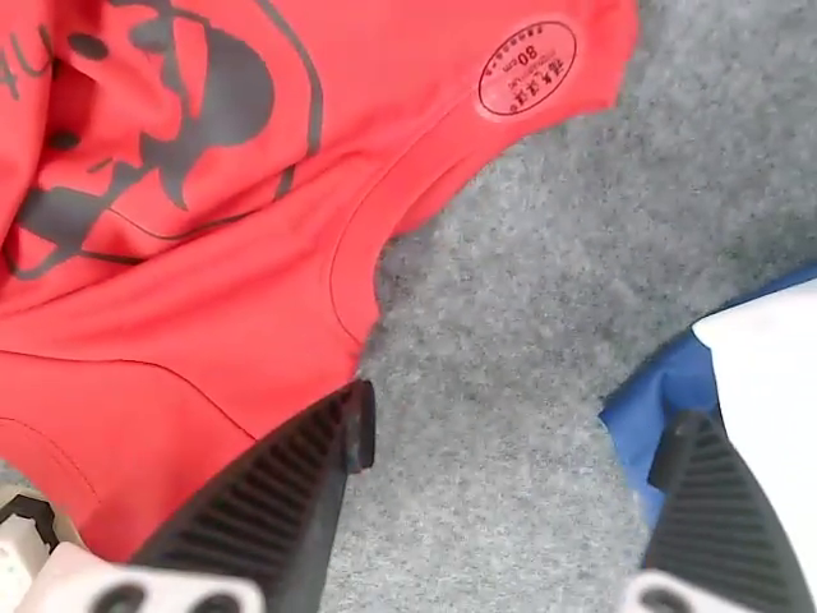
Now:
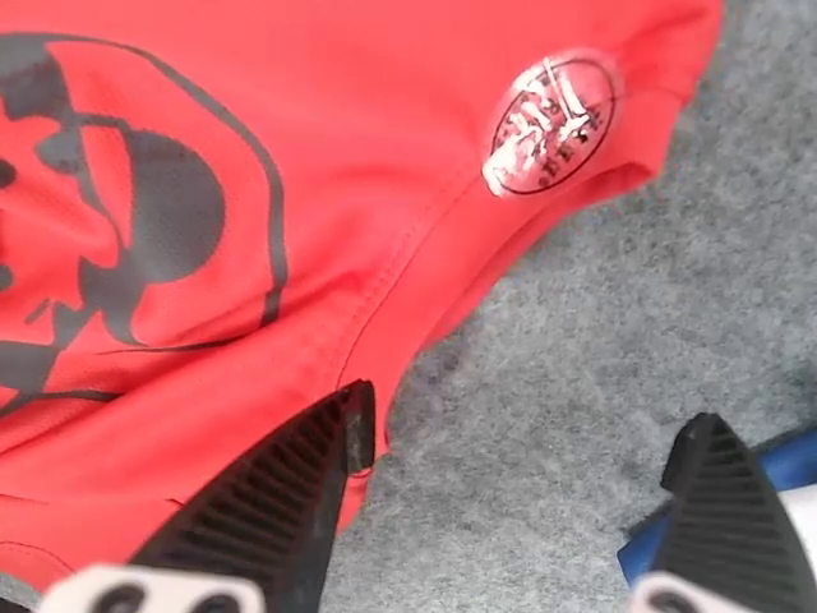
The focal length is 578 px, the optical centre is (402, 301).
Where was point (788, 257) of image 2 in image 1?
[724, 148]
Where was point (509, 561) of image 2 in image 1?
[507, 432]
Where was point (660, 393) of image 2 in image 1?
[632, 265]
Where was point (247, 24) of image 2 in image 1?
out of view
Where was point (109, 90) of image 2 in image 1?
out of view
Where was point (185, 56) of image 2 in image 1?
out of view
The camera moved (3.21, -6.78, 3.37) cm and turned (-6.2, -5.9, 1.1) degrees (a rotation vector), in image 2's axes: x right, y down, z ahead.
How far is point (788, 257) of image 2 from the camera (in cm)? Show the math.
In image 1: (724, 148)
Lens distortion: small
Without the rotation = (724, 148) rotated by (6.2, 5.9, -1.1) degrees = (818, 58)
Disparity in y = 58 - 257 = -199 px
Pixels from centre = 58 - 301 = -243 px
Depth = (focal length * move down - pixels from centre * move ahead) / disparity = (578 * (-6.78) - (-243) * 3.37) / (-199) = (-3918.84 - (-818.91)) / (-199) = -3099.93 / (-199) = 15.6 cm
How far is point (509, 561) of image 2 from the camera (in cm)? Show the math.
In image 1: (507, 432)
Lens distortion: small
Without the rotation = (507, 432) rotated by (6.2, 5.9, -1.1) degrees = (569, 367)
Disparity in y = 367 - 561 = -194 px
Pixels from centre = 367 - 301 = 66 px
Depth = (focal length * move down - pixels from centre * move ahead) / disparity = (578 * (-6.78) - 66 * 3.37) / (-194) = (-3918.84 - 222.42) / (-194) = -4141.26 / (-194) = 21.3 cm
